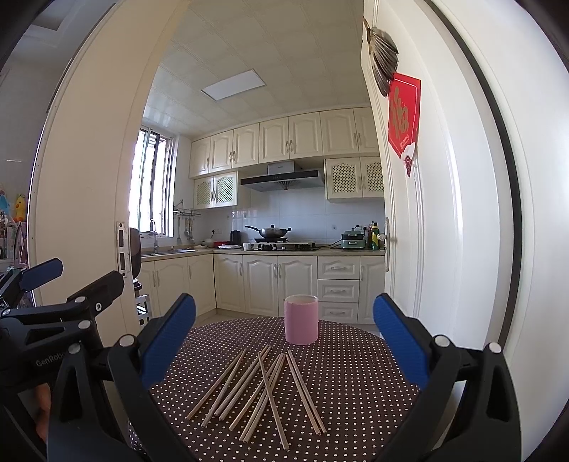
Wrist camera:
Operator: How far from the camera would you say the point at (191, 137) is in feet?
Robot: About 8.7 feet
Operator: Tell me the distance between the point at (420, 74) and the point at (191, 137). I need it in feet.
Robot: About 9.6 feet
Operator: The point at (220, 254) — depth in feet?
Robot: About 7.7 feet
Operator: What is the distance between the camera and the point at (307, 53) in feet?
Robot: About 4.1 feet
